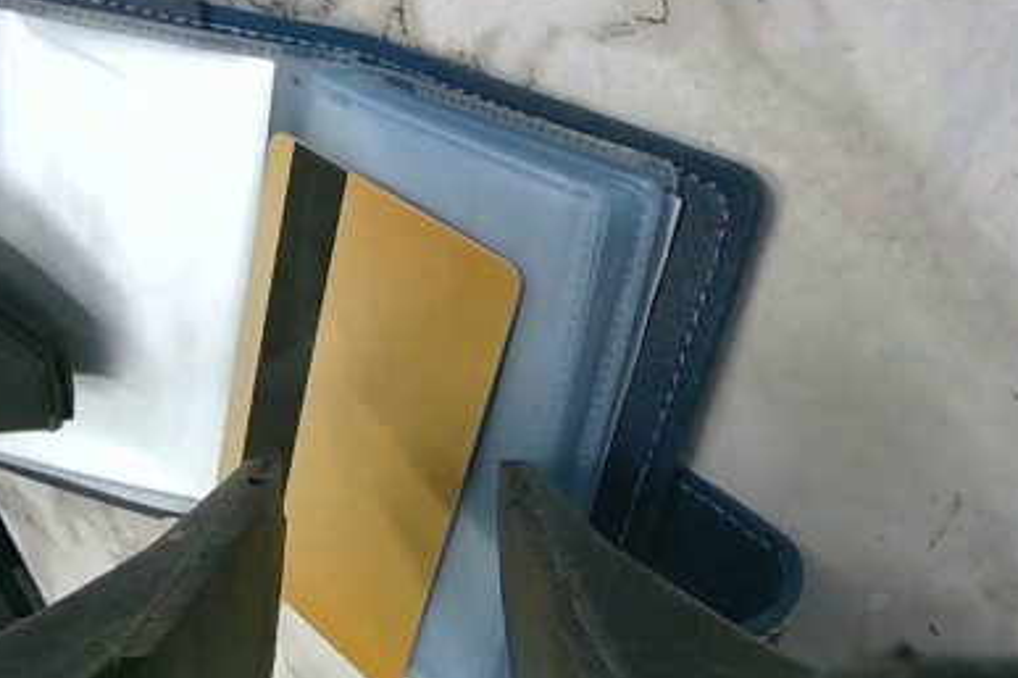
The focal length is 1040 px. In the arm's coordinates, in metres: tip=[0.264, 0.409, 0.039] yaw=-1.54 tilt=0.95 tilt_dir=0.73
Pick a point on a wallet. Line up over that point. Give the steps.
Wallet: at (48, 182)
Where the gripper would land: (447, 462)
Gap right in the image ≈ -0.071 m
Gap up in the image ≈ 0.042 m
Image right, in the arm's axes = (cos(yaw), sin(yaw)) = (cos(-1.54), sin(-1.54)) = (0.031, -1.000)
Image up, in the arm's axes = (-sin(yaw), cos(yaw)) = (1.000, 0.031)
Move = gap right * image right + gap up * image up = -0.071 * (0.031, -1.000) + 0.042 * (1.000, 0.031) = (0.040, 0.072) m
Target = tip + move = (0.264, 0.409) + (0.040, 0.072) = (0.304, 0.481) m
Length of the move = sqrt(0.040^2 + 0.072^2) = 0.082 m
Lined up before moving (within 0.02 m)? 0.082 >= 0.02, so no
